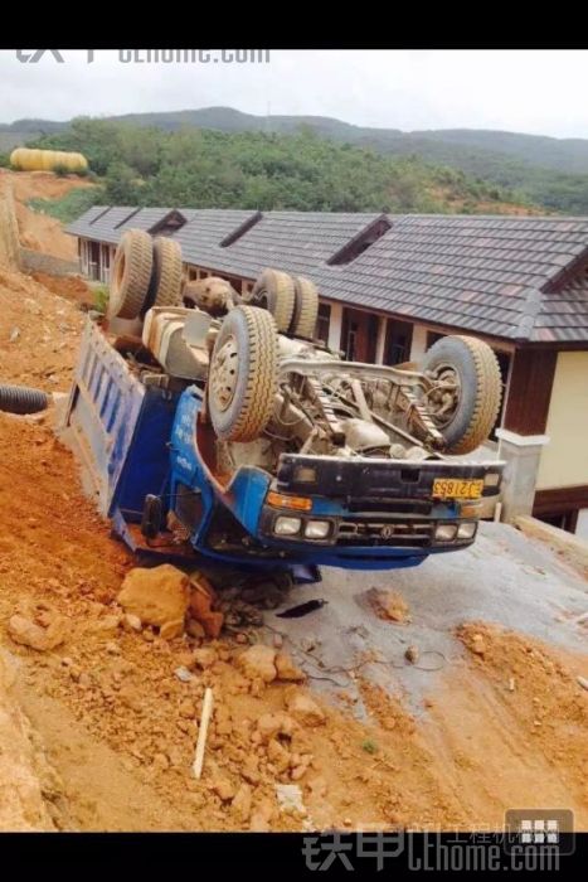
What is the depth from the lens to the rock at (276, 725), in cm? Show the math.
Edge pixels: (256, 727), (296, 727)
Physical size parallel to the image plane ≈ 25.4 cm
Size in pixels = 296 - 256 = 40 px
Focal length ≈ 790 px
Distance = focal length * physical size / size in pixels = 790 * 25.4 / 40 = 501.6 cm
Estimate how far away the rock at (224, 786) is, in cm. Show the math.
Edge pixels: (212, 776), (233, 798)
Physical size parallel to the image plane ≈ 17.2 cm
Size in pixels = sqrt((233 - 212)^2 + (798 - 776)^2) = 30 px
Distance = focal length * physical size / size in pixels = 790 * 17.2 / 30 = 452.9 cm
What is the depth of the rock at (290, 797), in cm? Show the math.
Edge pixels: (290, 784), (290, 811)
Physical size parallel to the image plane ≈ 16.1 cm
Size in pixels = 811 - 784 = 27 px
Distance = focal length * physical size / size in pixels = 790 * 16.1 / 27 = 471.1 cm
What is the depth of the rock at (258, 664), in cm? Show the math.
Edge pixels: (261, 644), (261, 681)
Physical size parallel to the image plane ≈ 26.4 cm
Size in pixels = 681 - 644 = 37 px
Distance = focal length * physical size / size in pixels = 790 * 26.4 / 37 = 563.7 cm
